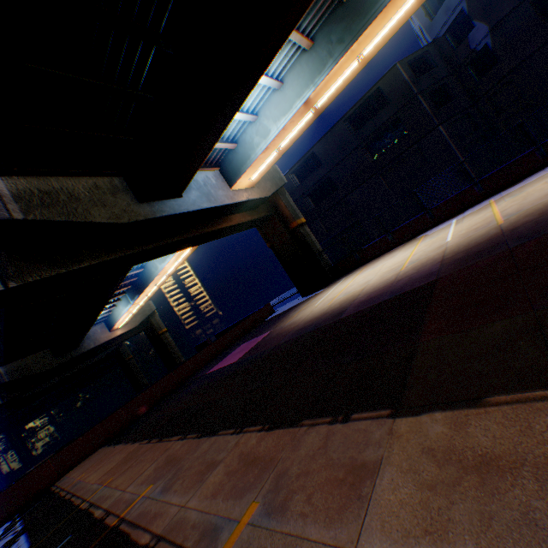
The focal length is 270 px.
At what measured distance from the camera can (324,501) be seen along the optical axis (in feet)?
8.57

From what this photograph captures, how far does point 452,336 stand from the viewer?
3906 millimetres

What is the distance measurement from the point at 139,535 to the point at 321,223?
93.6 ft

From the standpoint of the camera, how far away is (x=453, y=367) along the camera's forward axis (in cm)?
329

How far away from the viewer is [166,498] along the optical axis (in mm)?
4473

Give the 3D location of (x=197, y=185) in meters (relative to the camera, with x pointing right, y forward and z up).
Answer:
(-3.75, 13.40, 4.33)

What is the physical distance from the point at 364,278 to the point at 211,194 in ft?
27.8

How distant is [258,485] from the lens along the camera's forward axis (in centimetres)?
342

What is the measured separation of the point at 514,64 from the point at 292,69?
17.8 meters

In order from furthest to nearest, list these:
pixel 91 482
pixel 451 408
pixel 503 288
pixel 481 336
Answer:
pixel 91 482 → pixel 503 288 → pixel 481 336 → pixel 451 408

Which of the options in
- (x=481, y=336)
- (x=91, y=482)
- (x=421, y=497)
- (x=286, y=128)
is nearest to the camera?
(x=421, y=497)

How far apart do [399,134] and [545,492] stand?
27395 mm

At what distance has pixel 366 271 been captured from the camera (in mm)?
13969

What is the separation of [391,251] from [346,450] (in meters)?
14.2

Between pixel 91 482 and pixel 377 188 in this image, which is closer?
pixel 91 482

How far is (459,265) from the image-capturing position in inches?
257

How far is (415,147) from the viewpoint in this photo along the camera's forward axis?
2275 cm

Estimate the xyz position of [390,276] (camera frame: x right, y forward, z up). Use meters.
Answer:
(4.14, 9.77, -0.11)

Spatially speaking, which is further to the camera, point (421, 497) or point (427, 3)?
point (427, 3)

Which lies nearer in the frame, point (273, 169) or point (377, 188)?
point (273, 169)

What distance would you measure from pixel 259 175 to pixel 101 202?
8.48m

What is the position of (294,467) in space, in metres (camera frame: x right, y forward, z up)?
(0.25, 3.31, -2.34)

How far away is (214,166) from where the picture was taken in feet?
48.6
